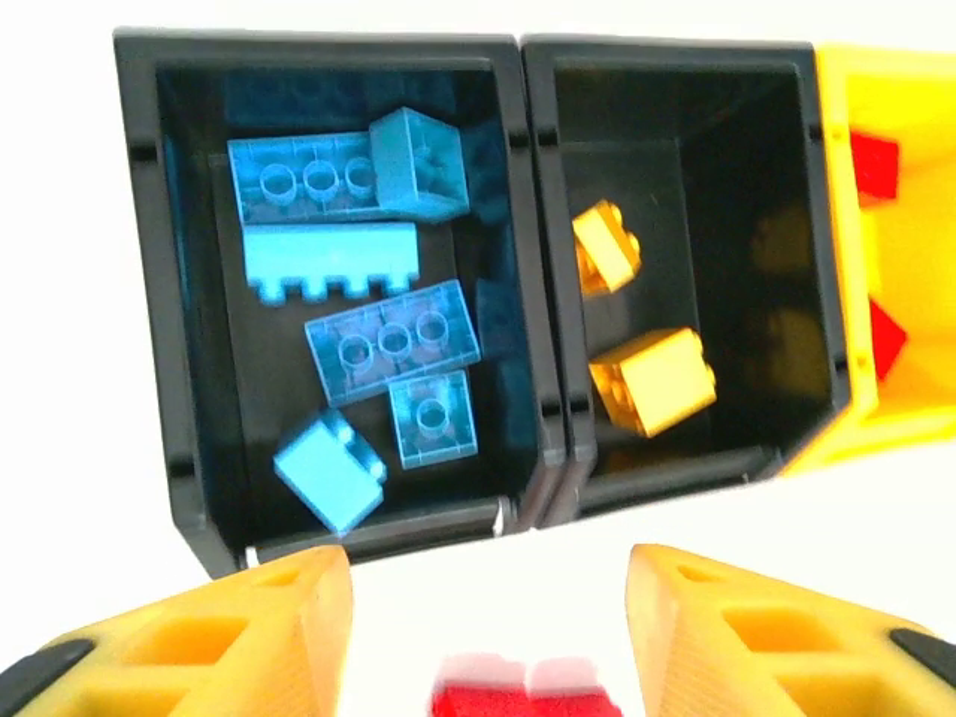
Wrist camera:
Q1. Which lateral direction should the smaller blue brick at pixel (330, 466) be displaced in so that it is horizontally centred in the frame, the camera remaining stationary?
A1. right

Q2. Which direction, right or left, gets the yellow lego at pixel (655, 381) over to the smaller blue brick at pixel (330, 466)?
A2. left

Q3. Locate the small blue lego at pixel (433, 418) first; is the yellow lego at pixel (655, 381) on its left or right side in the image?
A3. right

